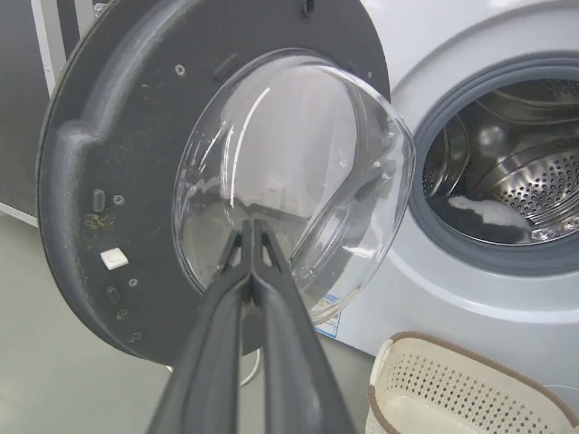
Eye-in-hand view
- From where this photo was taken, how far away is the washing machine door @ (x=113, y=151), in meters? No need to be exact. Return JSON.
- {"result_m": 0.19}
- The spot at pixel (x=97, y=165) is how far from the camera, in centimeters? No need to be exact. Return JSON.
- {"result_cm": 19}
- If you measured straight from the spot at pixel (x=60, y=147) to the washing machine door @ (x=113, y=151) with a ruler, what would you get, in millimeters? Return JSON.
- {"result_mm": 32}
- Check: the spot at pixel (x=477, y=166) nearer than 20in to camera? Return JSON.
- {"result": false}
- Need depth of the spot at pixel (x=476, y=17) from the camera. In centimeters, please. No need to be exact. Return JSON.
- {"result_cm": 41}
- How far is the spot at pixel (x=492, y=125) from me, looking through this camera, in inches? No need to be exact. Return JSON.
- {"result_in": 31}
